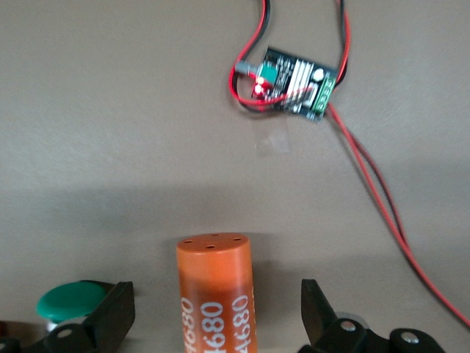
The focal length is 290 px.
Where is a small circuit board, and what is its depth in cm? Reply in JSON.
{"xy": [307, 81], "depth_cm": 18.0}
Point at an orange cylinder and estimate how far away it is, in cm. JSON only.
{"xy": [214, 261], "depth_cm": 14.9}
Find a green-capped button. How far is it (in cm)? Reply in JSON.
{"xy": [70, 301], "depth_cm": 17.9}
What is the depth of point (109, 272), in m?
0.201
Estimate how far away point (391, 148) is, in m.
0.190
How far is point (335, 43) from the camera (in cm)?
18.8
